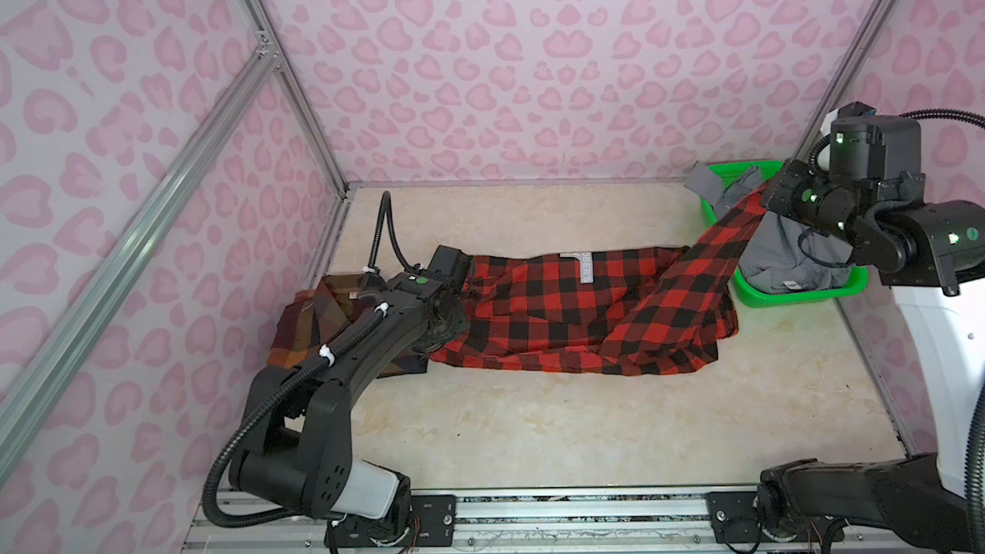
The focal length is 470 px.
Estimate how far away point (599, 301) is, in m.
0.980
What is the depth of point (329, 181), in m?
1.208
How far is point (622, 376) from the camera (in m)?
0.879
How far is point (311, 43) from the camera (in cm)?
96.5
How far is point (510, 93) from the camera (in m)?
1.065
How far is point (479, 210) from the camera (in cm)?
118.1
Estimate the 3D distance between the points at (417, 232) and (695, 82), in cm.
73.1
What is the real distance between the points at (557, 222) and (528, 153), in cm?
19.2
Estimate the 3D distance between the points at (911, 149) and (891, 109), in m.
0.638
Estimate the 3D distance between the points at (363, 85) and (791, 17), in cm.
90.7
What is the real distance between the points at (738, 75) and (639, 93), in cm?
21.4
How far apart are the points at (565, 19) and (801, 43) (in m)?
0.498
